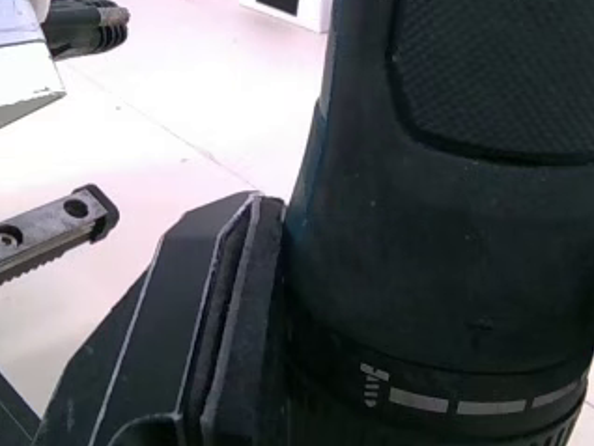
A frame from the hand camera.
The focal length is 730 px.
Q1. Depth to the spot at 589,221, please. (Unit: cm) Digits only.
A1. 7.5

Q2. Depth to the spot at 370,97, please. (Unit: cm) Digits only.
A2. 7.2

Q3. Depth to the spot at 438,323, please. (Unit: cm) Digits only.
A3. 7.8

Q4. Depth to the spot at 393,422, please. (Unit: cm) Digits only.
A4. 8.4

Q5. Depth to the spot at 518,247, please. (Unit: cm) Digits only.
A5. 7.5

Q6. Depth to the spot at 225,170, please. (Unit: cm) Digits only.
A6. 42.8

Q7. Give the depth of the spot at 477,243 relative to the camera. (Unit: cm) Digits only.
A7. 7.4

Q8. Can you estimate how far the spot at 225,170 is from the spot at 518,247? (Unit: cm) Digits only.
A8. 36.1

